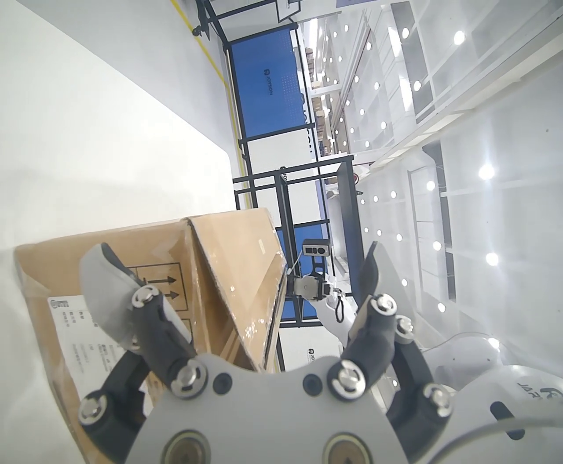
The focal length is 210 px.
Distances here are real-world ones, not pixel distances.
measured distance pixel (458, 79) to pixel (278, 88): 3.1 m
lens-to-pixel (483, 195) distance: 3.5 m
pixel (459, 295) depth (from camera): 4.1 m
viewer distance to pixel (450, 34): 3.1 m
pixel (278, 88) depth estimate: 2.9 m
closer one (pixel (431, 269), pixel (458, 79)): pixel (458, 79)
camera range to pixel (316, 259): 0.5 m
